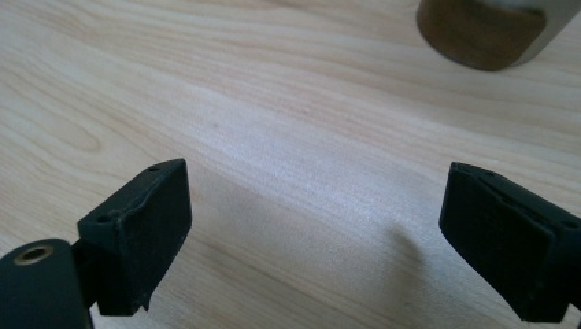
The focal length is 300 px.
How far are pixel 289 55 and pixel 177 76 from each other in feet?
0.19

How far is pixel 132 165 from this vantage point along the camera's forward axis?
0.407 feet

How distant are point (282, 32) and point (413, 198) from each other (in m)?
0.11

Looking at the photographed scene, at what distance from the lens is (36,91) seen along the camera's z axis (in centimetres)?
14.2

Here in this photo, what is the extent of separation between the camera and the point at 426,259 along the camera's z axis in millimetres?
107

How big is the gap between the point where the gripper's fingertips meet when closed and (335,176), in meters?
0.01

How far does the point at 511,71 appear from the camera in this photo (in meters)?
0.15

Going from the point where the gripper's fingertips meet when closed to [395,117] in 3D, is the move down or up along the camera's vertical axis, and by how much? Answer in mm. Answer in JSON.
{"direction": "up", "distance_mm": 28}

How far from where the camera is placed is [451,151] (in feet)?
0.42

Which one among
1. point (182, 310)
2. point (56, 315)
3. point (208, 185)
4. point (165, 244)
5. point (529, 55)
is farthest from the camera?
point (529, 55)

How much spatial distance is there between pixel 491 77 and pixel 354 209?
10.2cm

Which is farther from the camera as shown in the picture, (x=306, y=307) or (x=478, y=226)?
(x=306, y=307)

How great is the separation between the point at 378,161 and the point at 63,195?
0.13 m

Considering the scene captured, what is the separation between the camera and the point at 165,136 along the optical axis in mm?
131

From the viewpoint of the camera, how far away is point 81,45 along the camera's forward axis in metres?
0.16

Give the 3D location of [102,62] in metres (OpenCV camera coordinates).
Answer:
(-0.096, -0.052, 0.151)

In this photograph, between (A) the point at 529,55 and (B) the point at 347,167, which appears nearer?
(B) the point at 347,167

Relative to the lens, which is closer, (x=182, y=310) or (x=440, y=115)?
(x=182, y=310)

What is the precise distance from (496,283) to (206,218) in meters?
0.09

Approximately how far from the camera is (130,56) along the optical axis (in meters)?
0.15

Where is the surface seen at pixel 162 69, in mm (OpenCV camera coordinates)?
(-64, -48, 149)

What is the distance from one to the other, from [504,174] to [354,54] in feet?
0.29

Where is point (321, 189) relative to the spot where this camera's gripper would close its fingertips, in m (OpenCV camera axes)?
(0.004, 0.004, 0.007)

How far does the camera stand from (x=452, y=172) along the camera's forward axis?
0.08 m

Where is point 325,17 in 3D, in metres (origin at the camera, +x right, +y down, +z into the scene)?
(0.020, -0.083, 0.168)

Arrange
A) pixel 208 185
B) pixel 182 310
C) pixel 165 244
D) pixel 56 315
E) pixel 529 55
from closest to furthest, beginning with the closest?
pixel 56 315 → pixel 165 244 → pixel 182 310 → pixel 208 185 → pixel 529 55

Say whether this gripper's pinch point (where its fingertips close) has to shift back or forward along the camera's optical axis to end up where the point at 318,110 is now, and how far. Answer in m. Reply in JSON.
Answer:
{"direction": "forward", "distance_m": 0.025}
